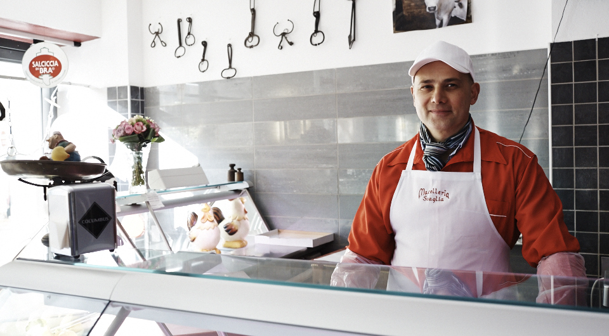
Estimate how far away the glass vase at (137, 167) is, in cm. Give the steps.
Edges: (136, 142), (136, 193)
Physical size ≈ 33.6 cm
Size in pixels = 193 − 142 = 51 px
Focal length ≈ 500 px
Distance = focal length × physical size / size in pixels = 500 × 33.6 / 51 = 329.4 cm
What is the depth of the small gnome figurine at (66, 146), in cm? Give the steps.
Edges: (50, 136), (79, 161)
Physical size ≈ 10.5 cm
Size in pixels = √((79 − 50)² + (161 − 136)²) = 38 px
Distance = focal length × physical size / size in pixels = 500 × 10.5 / 38 = 138.2 cm
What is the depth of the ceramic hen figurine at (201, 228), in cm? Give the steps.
Edges: (204, 203), (208, 252)
Physical size ≈ 33.4 cm
Size in pixels = √((208 − 204)² + (252 − 203)²) = 49 px
Distance = focal length × physical size / size in pixels = 500 × 33.4 / 49 = 340.8 cm
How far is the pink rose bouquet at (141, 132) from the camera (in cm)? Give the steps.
Edges: (112, 132), (164, 139)
Physical size ≈ 34.4 cm
Size in pixels = √((164 − 112)² + (139 − 132)²) = 52 px
Distance = focal length × physical size / size in pixels = 500 × 34.4 / 52 = 330.8 cm
